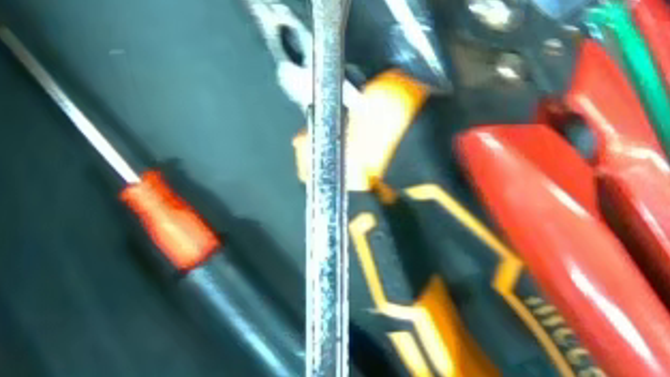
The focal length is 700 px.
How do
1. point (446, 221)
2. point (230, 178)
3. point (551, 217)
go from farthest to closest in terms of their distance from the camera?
point (230, 178) → point (446, 221) → point (551, 217)

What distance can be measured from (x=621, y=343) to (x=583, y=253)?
20 mm

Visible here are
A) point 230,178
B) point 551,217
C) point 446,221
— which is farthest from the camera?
point 230,178

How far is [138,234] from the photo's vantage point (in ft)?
0.574

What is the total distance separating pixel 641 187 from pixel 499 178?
35 millimetres

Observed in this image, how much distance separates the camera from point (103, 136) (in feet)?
0.556

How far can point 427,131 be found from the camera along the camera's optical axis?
0.486 feet

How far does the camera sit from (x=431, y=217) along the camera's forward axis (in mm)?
157

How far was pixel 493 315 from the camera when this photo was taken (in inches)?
6.88

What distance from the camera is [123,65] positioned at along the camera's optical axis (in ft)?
0.548

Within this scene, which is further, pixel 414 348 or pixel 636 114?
pixel 414 348

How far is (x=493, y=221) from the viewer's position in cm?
14.6

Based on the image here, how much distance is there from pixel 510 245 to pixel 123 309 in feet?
0.323

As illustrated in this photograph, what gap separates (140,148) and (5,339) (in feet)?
0.180

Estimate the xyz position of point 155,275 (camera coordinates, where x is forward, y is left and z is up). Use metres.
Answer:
(0.177, 0.046, -0.022)

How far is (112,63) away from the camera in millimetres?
167

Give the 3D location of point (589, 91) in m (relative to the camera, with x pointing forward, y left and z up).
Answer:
(0.146, -0.053, 0.020)

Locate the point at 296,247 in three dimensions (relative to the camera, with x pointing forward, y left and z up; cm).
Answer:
(18.1, 1.0, -1.5)

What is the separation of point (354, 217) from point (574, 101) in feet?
0.185

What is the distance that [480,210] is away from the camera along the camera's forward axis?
0.149 metres

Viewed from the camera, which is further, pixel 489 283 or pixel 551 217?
pixel 489 283

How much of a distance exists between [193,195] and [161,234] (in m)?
0.012
